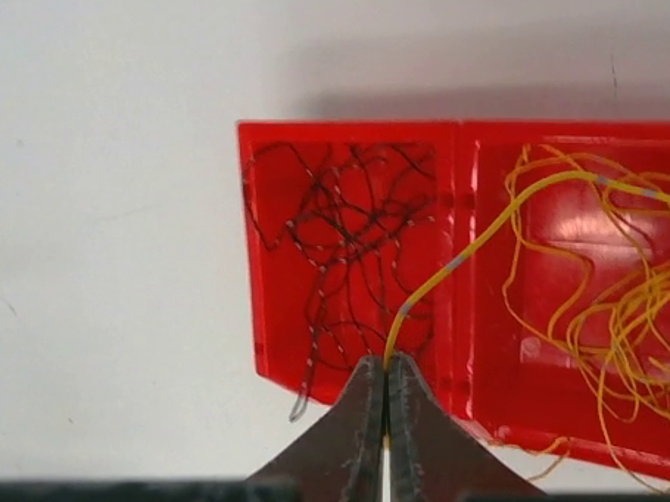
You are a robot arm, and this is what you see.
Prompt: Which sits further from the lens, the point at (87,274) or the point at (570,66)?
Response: The point at (87,274)

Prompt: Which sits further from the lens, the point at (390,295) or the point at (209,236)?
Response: The point at (209,236)

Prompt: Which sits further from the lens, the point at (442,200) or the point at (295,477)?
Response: The point at (442,200)

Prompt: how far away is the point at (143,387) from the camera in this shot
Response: 54.7 centimeters

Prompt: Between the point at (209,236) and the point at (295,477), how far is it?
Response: 40.3 centimeters

